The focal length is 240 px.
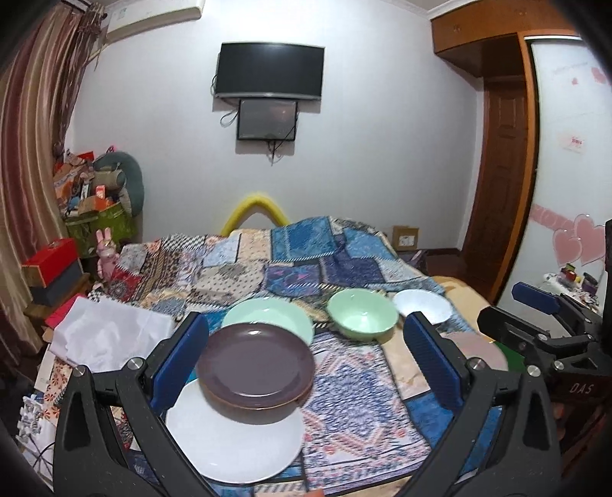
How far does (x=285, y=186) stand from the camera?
167.6 centimetres

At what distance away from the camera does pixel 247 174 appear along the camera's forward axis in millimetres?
1582

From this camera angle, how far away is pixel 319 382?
1.106 ft

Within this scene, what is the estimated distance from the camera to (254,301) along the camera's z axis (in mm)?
520

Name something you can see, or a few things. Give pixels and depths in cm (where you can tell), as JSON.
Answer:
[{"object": "white cloth", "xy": [106, 328]}, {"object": "pale green plate", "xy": [275, 317], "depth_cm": 50.0}, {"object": "purple plate", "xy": [256, 367], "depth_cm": 34.3}, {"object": "cardboard box", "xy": [405, 237], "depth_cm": 169.8}, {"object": "white bowl", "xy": [423, 304], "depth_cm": 52.5}, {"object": "patchwork quilt", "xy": [306, 263]}]

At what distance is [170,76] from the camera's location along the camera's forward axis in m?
1.148

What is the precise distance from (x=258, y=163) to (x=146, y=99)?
105.7 centimetres

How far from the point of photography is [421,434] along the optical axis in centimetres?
23.1

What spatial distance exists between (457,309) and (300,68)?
1.656 metres

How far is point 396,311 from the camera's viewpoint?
45.3cm

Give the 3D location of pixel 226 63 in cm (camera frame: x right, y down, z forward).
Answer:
(-54.5, -124.5, 116.2)

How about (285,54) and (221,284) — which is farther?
(285,54)

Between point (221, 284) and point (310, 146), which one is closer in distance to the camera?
point (221, 284)

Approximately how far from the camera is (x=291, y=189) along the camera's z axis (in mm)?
1696

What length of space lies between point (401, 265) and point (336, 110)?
4.228 ft

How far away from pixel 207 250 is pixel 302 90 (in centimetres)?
122.2

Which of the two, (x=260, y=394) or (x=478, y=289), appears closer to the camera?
(x=260, y=394)

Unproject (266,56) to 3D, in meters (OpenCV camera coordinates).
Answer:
(-0.273, -1.303, 1.199)
